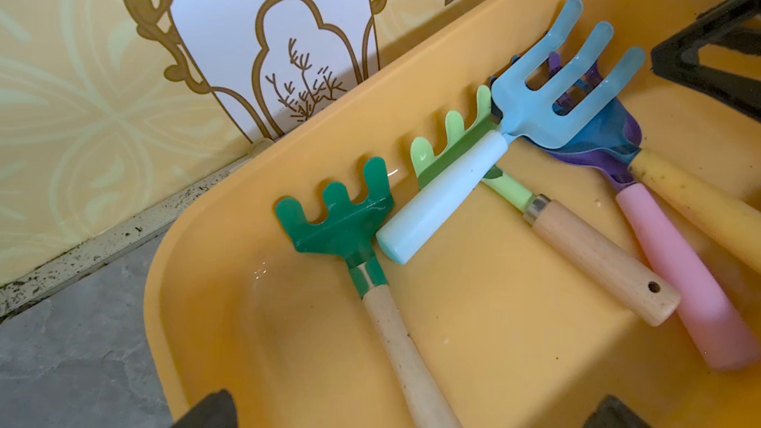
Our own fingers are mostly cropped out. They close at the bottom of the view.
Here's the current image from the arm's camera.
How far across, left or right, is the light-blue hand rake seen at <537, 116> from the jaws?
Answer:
Right by 92 mm
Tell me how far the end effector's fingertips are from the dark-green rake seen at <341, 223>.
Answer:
155 mm
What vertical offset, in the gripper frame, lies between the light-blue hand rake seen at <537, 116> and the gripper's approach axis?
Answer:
Up by 25 mm
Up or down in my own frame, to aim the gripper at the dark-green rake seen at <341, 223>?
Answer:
Down
